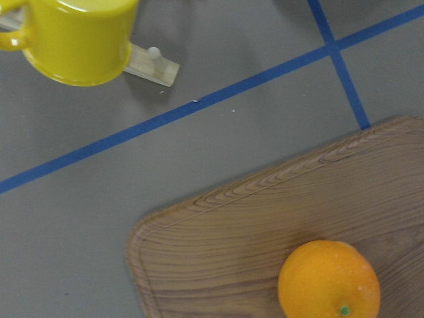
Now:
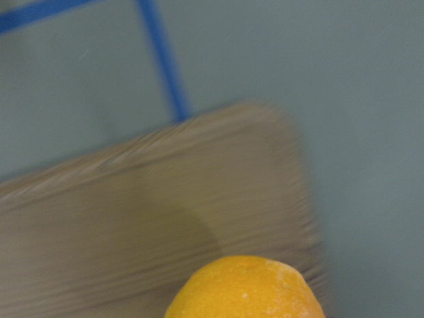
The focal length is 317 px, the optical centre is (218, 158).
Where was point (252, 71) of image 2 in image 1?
[398, 106]
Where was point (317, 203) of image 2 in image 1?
out of view
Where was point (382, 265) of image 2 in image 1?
out of view
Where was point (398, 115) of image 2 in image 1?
out of view
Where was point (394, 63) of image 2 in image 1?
out of view
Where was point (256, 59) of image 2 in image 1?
[400, 98]
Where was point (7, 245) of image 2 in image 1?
[254, 222]
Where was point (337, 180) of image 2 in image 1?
out of view
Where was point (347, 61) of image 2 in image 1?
out of view
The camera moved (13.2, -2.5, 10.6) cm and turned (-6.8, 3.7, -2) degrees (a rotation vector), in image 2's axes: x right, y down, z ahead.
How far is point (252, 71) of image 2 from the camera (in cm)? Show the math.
In image 1: (398, 106)
Lens distortion: small
With the camera's turn undone = (398, 106) rotated by (6.8, -3.7, 2) degrees = (378, 75)
Disparity in x = 378 - 252 = 126 px
Pixels from centre = 378 - 218 = 160 px
Depth = (focal length * move right - pixels from centre * move ahead) / disparity = (317 * 13.2 - 160 * 10.6) / 126 = (4184.4 - 1696) / 126 = 2488.4 / 126 = 19.7 cm
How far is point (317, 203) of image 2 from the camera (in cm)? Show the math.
In image 1: out of view, so can't triangulate
Depth ~ 20.8 cm
